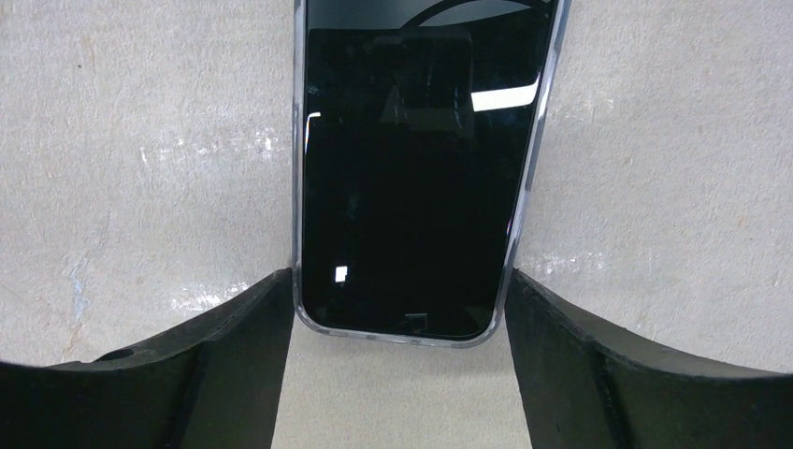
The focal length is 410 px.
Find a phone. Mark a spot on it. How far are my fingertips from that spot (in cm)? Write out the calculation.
Where the fingertips would meet: at (398, 302), depth ≈ 14.8 cm
Phone: at (425, 72), depth ≈ 12.0 cm
Forward = object depth - fingertip depth = 12.0 - 14.8 = -2.8 cm
Right of the fingertips ≈ 0.8 cm
Down from the fingertips ≈ -7.3 cm
Straight-line distance = √(forward² + right² + down²) = √((-2.8)² + 0.8² + (-7.3)²) = 7.9 cm
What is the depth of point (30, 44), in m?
0.126
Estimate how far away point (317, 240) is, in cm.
13.9
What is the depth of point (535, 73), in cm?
12.0
